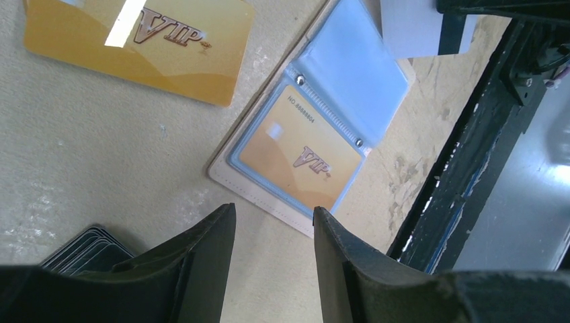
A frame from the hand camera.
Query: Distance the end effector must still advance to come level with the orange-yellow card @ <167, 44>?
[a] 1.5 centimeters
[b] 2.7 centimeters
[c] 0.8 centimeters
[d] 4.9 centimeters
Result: d
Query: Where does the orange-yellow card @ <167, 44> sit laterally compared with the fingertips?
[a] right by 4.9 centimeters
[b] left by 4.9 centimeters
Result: b
